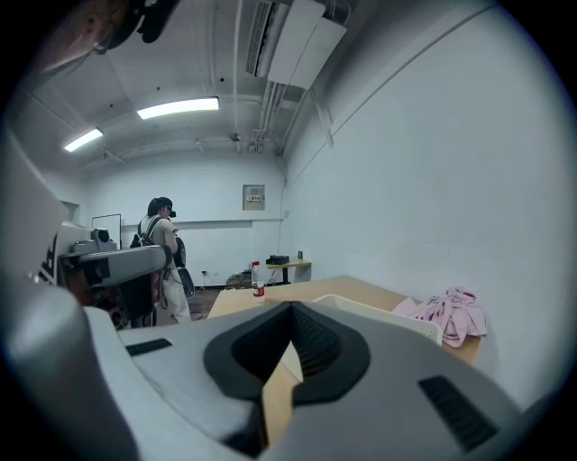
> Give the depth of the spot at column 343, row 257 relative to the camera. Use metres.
1.240 metres.
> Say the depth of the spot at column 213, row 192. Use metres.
2.603 metres.
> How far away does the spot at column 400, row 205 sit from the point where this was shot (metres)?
0.679 metres.
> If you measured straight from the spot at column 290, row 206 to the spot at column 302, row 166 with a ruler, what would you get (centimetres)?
89.7 centimetres.
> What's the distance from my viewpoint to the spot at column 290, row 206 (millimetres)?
2777 millimetres.
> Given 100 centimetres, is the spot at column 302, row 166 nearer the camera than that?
No.
